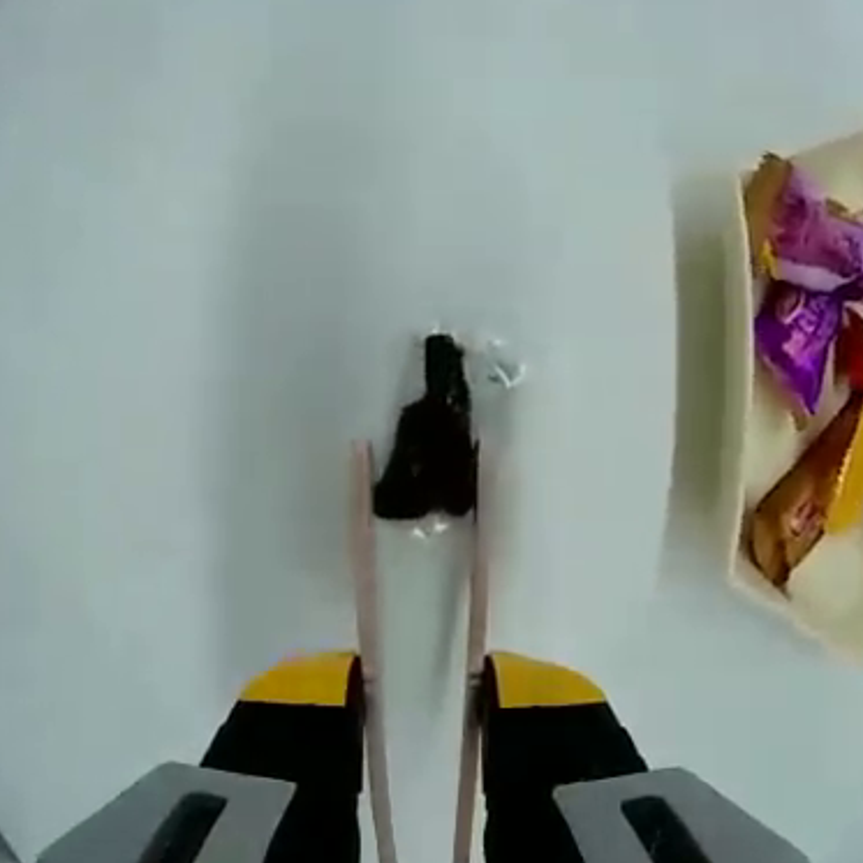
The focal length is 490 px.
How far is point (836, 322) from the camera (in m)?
0.113
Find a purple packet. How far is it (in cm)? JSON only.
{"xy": [799, 320], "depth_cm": 11.6}
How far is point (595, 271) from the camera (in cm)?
13.6
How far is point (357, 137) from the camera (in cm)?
13.2
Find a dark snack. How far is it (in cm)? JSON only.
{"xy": [429, 475], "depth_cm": 13.2}
